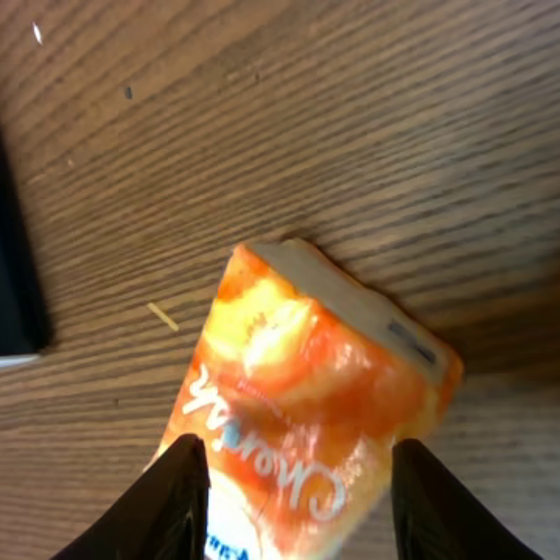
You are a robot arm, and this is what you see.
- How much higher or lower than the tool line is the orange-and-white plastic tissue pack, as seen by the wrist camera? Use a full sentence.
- In the gripper frame, the orange-and-white plastic tissue pack's up/down displacement from the approach line is 0.3 inches up.
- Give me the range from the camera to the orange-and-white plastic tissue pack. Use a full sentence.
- The orange-and-white plastic tissue pack lies at roughly 4.2 inches from the camera.
